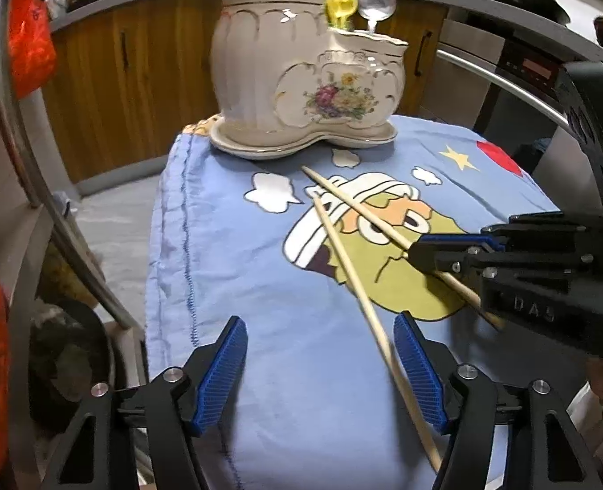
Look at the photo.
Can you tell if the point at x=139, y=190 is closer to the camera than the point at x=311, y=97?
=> Nope
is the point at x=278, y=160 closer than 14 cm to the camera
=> Nope
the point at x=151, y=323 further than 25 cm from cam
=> Nope
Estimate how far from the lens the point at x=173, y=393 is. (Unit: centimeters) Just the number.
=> 7
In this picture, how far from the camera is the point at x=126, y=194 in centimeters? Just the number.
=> 96
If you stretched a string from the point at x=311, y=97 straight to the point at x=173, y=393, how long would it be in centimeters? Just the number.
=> 20
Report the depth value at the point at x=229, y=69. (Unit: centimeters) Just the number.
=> 16
